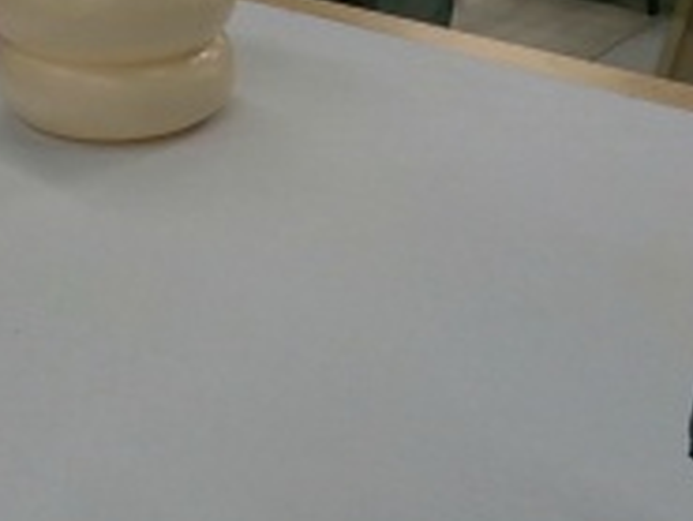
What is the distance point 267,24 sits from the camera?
47.9 centimetres

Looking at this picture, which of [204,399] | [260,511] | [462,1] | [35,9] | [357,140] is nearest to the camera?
[260,511]

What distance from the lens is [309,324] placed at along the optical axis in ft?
0.775

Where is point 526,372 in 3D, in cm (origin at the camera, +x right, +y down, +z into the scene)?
(4.8, 3.1, 22.6)

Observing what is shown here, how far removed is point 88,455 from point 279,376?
5.5 cm

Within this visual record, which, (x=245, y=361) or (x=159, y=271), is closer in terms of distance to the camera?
(x=245, y=361)

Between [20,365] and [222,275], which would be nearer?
[20,365]

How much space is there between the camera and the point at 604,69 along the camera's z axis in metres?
0.518

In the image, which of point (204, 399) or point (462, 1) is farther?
point (462, 1)

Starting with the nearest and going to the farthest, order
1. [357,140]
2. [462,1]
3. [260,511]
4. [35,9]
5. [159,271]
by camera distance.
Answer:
[260,511]
[159,271]
[35,9]
[357,140]
[462,1]

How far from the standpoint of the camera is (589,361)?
23.3 cm

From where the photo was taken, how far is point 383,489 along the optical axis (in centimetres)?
18.5

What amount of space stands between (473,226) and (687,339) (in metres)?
0.079

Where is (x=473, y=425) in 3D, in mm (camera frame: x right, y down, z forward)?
(31, 41, 207)

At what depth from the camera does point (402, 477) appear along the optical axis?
0.619 feet

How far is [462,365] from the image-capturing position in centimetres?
22.7

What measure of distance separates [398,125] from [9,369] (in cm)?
21.3

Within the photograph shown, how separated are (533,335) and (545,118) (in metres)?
0.171

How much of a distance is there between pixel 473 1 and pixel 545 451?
325.8 centimetres

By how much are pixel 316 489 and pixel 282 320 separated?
2.55 inches

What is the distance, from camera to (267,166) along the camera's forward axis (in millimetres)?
321

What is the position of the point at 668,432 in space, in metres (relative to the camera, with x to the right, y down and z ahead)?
(0.079, 0.043, 0.211)

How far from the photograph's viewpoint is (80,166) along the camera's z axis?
31.0cm
